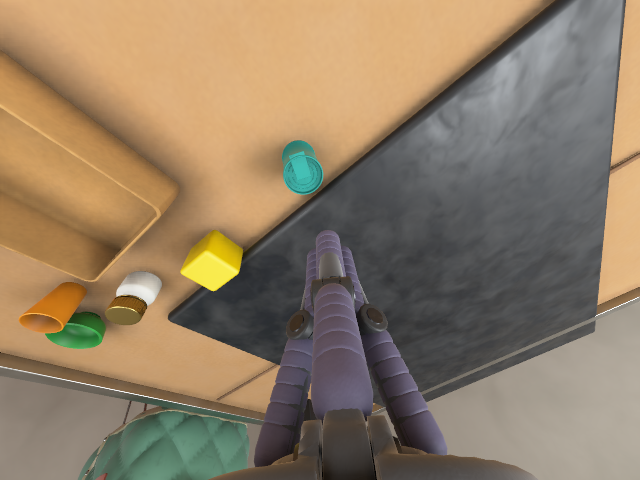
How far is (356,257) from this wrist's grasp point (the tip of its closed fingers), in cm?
21.0

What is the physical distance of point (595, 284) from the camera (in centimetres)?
48.7

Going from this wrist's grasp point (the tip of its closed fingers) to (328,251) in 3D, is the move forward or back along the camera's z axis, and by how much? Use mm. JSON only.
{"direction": "back", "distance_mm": 18}

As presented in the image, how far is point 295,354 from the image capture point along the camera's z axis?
9.2 centimetres

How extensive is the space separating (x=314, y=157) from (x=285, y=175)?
32 mm

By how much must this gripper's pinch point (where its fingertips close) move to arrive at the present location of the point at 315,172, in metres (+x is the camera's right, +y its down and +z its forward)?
(-0.010, -0.075, 0.084)

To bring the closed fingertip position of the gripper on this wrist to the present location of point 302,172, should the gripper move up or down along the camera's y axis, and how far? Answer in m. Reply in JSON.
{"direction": "up", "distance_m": 0.074}

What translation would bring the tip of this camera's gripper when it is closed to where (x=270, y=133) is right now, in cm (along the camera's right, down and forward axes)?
(-5.8, -12.3, 10.8)

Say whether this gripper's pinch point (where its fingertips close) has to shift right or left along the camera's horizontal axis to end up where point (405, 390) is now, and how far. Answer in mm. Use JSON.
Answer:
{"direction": "right", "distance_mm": 24}

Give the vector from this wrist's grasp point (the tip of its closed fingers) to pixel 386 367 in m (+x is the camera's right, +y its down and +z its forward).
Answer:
(0.019, 0.036, -0.047)

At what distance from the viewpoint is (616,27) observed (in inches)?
8.42

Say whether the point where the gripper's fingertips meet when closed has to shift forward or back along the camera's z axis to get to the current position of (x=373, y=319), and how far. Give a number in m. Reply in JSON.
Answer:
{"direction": "back", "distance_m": 0.035}

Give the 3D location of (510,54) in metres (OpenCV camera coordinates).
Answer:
(0.178, -0.173, 0.214)

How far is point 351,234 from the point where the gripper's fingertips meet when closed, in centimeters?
18.2

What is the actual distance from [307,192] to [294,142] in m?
0.06

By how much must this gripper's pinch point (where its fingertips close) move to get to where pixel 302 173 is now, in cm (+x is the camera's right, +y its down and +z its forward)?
(-2.2, -7.4, 8.1)

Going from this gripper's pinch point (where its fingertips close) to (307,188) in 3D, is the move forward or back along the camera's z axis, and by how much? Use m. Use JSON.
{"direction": "forward", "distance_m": 0.093}

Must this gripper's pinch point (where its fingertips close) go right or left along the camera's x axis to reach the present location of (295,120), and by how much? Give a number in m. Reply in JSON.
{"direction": "left", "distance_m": 0.031}

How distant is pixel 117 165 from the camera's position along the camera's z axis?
19.9 centimetres

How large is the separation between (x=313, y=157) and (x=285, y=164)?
2.7 centimetres
